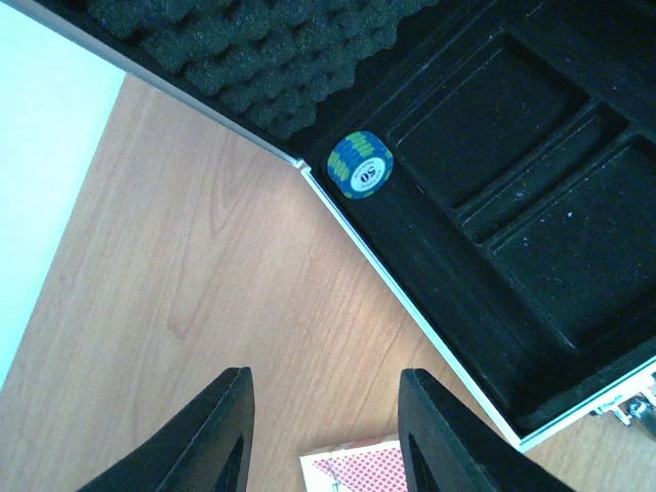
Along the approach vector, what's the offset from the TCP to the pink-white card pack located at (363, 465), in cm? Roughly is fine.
roughly 9 centimetres
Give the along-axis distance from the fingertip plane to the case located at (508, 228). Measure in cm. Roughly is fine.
roughly 14 centimetres
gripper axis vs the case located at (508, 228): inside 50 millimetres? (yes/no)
no
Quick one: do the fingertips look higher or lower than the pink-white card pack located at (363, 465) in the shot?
higher
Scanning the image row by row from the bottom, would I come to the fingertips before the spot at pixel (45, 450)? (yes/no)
no
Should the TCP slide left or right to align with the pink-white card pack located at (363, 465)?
right
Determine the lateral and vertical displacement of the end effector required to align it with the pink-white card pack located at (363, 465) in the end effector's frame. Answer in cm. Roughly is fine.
2 centimetres right, then 14 centimetres down
